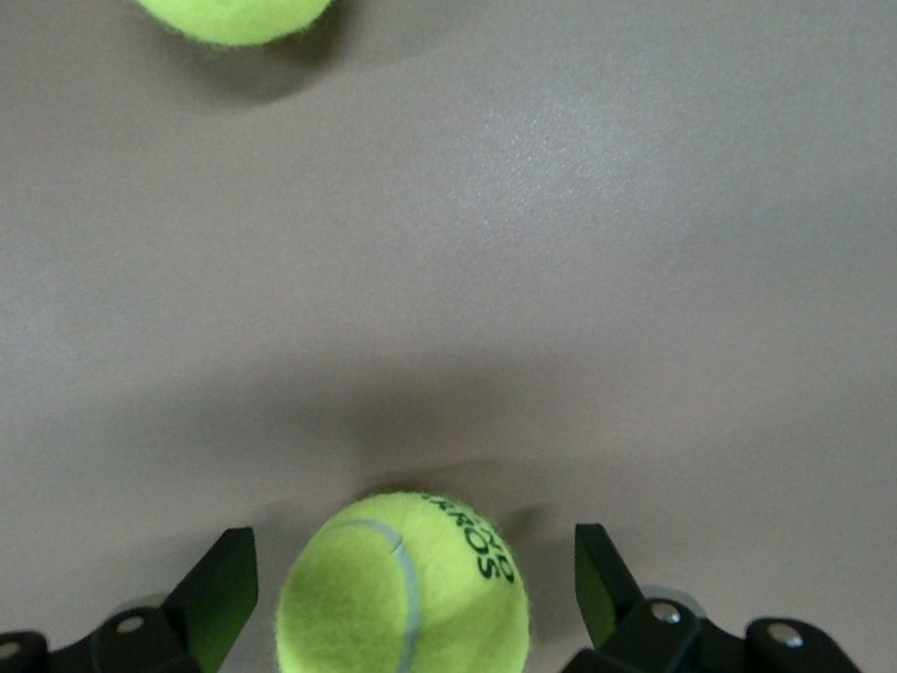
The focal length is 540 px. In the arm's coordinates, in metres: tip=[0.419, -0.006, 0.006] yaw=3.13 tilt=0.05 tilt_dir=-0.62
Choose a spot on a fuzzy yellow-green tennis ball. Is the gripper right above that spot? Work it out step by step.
Fuzzy yellow-green tennis ball: pixel (404, 586)
Going straight down, the gripper lands at: (416, 536)
Offset right in the picture ≈ 0.000 m
Offset up in the picture ≈ 0.002 m
Picture right, in the arm's axes = (cos(yaw), sin(yaw)) = (cos(3.13), sin(3.13)) = (-1.000, 0.012)
Picture up, in the arm's axes = (-sin(yaw), cos(yaw)) = (-0.012, -1.000)
Move = offset right × picture right + offset up × picture up = 0.000 × (-1.000, 0.012) + 0.002 × (-0.012, -1.000) = (0.000, -0.002) m
New position = tip + move = (0.419, -0.006) + (0.000, -0.002) = (0.419, -0.008) m
Distance to move = √(0.000² + (-0.002)²) = 0.002 m
Lined up (within 0.02 m)? 0.002 < 0.02, so yes
